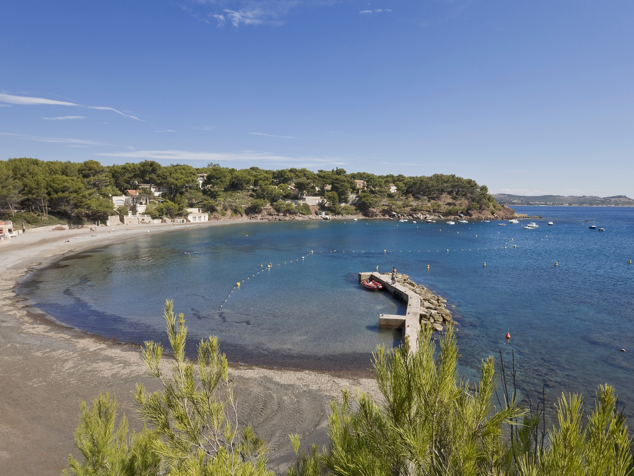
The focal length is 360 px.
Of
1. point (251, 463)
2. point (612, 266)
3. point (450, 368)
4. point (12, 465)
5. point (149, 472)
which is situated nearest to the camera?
point (450, 368)

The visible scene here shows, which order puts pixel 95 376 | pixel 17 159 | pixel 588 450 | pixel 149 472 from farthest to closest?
pixel 17 159
pixel 95 376
pixel 149 472
pixel 588 450

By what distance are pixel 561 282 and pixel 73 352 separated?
37.3m

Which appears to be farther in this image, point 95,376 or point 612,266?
point 612,266

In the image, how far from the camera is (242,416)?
1160cm

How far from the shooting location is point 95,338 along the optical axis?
19295 mm

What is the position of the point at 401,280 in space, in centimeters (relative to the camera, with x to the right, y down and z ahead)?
(738, 373, 3077)

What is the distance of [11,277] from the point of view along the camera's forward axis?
32.7 metres

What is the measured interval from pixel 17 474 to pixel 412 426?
10.9 m

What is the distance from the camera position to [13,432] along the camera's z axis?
34.8 ft

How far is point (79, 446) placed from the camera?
4944 mm

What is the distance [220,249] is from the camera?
51564 mm

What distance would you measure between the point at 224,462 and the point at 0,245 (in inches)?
2276

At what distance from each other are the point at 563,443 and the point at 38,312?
2913 centimetres

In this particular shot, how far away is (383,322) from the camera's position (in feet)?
69.2

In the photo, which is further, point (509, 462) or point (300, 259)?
point (300, 259)

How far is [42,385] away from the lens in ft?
44.5

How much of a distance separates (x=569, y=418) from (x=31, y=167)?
3257 inches

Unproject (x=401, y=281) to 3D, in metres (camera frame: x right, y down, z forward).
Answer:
(7.24, 3.79, 30.49)

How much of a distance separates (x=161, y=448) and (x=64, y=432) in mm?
9207

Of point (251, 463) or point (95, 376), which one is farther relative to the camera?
point (95, 376)

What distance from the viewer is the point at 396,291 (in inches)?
1109

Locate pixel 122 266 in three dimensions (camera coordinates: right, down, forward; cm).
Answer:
(-2130, 323, 3972)
